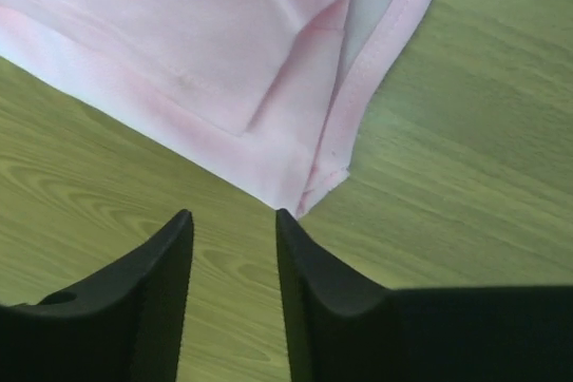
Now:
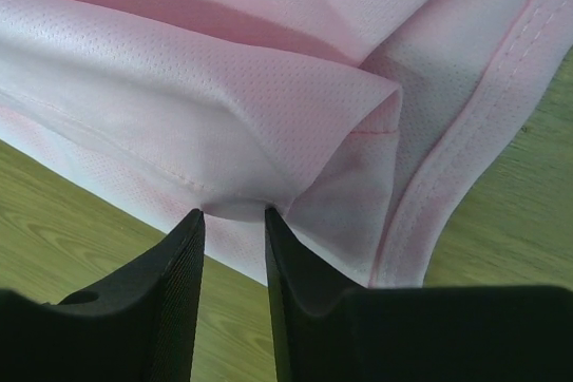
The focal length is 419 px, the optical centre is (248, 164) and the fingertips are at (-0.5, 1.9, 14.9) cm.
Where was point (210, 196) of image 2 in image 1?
[197, 90]
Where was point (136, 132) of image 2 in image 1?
[148, 24]
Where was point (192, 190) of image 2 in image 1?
[182, 82]
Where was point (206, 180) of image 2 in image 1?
[198, 73]
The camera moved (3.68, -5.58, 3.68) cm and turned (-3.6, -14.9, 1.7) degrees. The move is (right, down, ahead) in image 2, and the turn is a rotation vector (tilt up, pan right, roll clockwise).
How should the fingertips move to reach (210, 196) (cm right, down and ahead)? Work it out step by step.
Match in image 1: (197, 90)
Lens distortion: small
With the camera's turn undone = (197, 90) rotated by (3.6, 14.9, -1.7) degrees = (304, 62)
Parallax in y = 62 - 196 = -134 px
Pixels from centre = 62 - 164 = -102 px
Depth = (focal length × move down - pixels from centre × move ahead) / parallax = (419 × (-5.58) - (-102) × 3.68) / (-134) = (-2338.02 - (-375.36)) / (-134) = -1962.66 / (-134) = 14.6 cm
Right of the camera = (x - centre x) × depth / focal length = (210 - 248) × 14.6 / 419 = -1.3 cm
Down from the camera = (y - centre y) × depth / focal length = (196 - 164) × 14.6 / 419 = 1.1 cm
From the fingertips = (right, down, depth) - fingertips = (-1.3, 1.1, 14.6) - (-0.5, 1.9, 14.9) = (-0.8, -0.8, -0.3) cm
Would closing now pinch that exact spot? yes
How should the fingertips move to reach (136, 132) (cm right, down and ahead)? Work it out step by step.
Match in image 1: (148, 24)
Lens distortion: small
With the camera's turn undone = (148, 24) rotated by (3.6, 14.9, -1.7) degrees = (253, 0)
Parallax in y = 0 - 132 = -132 px
Pixels from centre = 0 - 164 = -164 px
Depth = (focal length × move down - pixels from centre × move ahead) / parallax = (419 × (-5.58) - (-164) × 3.68) / (-132) = (-2338.02 - (-603.52)) / (-132) = -1734.5 / (-132) = 13.1 cm
Right of the camera = (x - centre x) × depth / focal length = (136 - 248) × 13.1 / 419 = -3.5 cm
Down from the camera = (y - centre y) × depth / focal length = (132 - 164) × 13.1 / 419 = -1.0 cm
From the fingertips = (right, down, depth) - fingertips = (-3.5, -1.0, 13.1) - (-0.5, 1.9, 14.9) = (-3.0, -2.9, -1.8) cm
Would closing now pinch that exact spot? no
